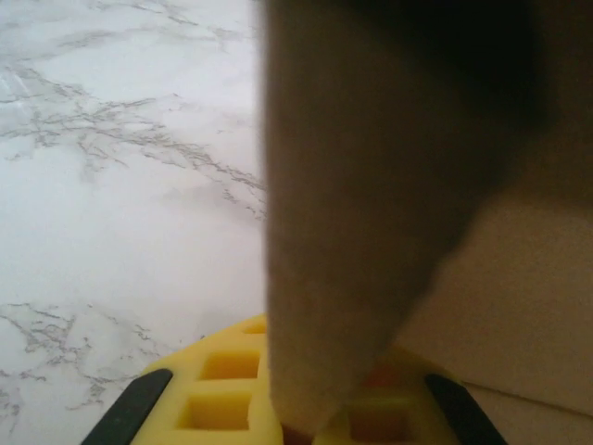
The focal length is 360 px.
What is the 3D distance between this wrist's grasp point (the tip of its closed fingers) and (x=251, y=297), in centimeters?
8.2

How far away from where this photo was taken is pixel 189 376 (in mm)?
63

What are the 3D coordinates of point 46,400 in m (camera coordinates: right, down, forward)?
(-0.099, 0.072, 0.144)

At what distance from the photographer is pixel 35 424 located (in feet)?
0.46

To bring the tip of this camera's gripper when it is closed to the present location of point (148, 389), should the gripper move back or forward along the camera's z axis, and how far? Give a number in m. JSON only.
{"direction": "back", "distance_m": 0.036}

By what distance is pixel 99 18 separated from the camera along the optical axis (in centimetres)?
31.8

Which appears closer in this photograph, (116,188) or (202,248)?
(202,248)

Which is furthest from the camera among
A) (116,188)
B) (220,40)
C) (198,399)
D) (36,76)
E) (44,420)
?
(220,40)

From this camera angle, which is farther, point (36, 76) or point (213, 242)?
point (36, 76)

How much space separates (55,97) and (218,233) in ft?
0.55

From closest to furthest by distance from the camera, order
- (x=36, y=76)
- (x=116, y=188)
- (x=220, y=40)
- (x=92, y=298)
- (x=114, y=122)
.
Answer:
(x=92, y=298)
(x=116, y=188)
(x=114, y=122)
(x=36, y=76)
(x=220, y=40)

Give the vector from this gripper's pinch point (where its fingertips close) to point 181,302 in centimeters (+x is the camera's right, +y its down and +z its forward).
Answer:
(-5.5, 0.9, 7.5)

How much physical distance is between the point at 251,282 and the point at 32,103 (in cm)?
20.6

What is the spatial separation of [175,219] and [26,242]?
0.07 metres

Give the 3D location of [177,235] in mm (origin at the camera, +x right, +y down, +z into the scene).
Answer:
(-62, 7, 192)

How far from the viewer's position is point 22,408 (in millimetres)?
142

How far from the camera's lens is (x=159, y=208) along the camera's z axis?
20.1cm

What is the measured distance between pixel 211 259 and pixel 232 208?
34 millimetres

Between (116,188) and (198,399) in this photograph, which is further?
(116,188)

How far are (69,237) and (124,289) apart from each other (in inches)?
1.81

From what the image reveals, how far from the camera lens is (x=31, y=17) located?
31.3cm

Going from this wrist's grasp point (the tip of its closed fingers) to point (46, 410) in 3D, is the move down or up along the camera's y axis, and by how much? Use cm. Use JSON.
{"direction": "down", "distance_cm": 4.5}

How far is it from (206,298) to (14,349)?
0.08 meters

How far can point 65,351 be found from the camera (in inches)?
6.08

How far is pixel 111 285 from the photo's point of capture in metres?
0.17

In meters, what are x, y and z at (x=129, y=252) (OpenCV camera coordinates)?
(-0.085, 0.016, 0.184)

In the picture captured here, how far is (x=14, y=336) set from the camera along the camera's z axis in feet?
0.52
